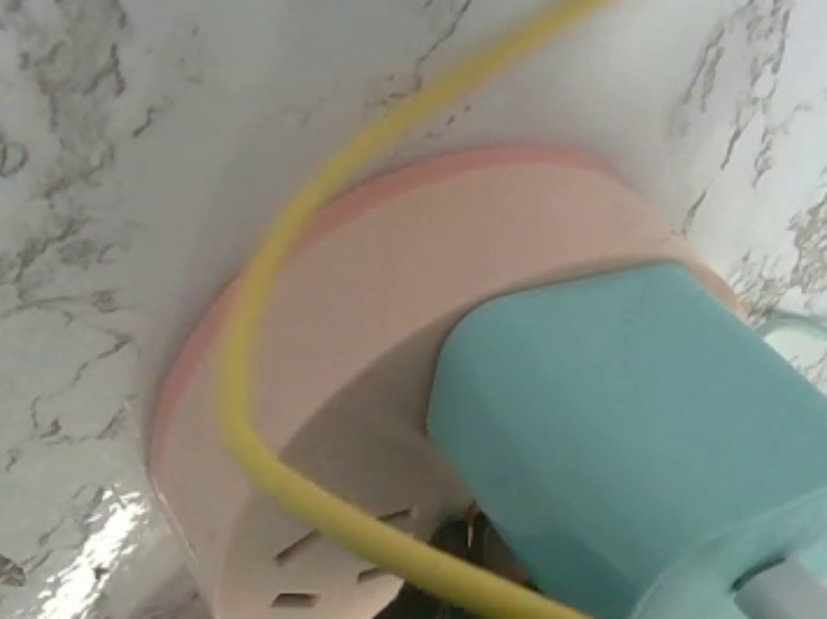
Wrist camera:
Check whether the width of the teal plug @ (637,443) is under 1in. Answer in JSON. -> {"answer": false}
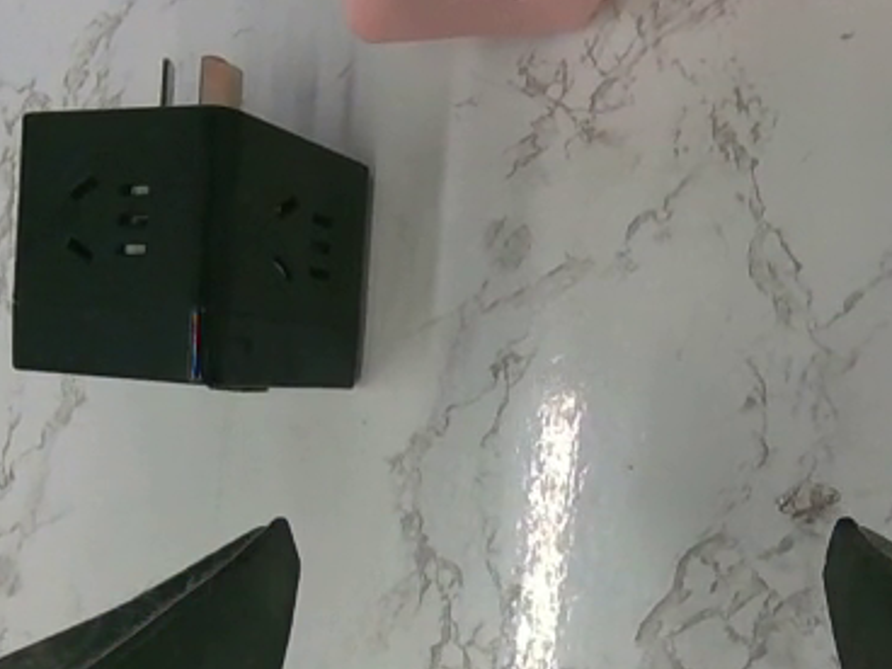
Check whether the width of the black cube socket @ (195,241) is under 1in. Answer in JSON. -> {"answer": false}
